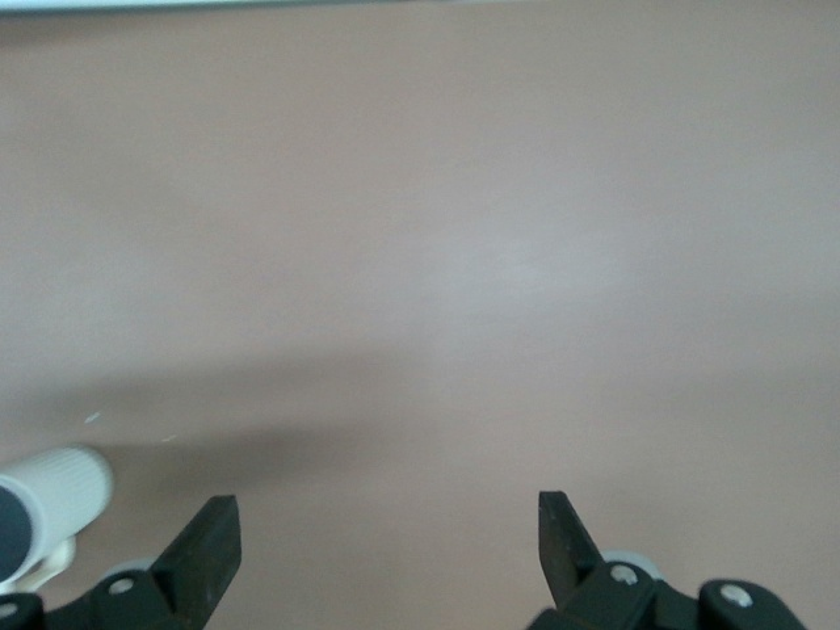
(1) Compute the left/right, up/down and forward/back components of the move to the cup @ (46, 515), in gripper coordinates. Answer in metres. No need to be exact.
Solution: Go 0.28 m to the left, 0.12 m down and 0.21 m forward.
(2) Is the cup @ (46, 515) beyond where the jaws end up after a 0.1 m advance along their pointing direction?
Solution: Yes
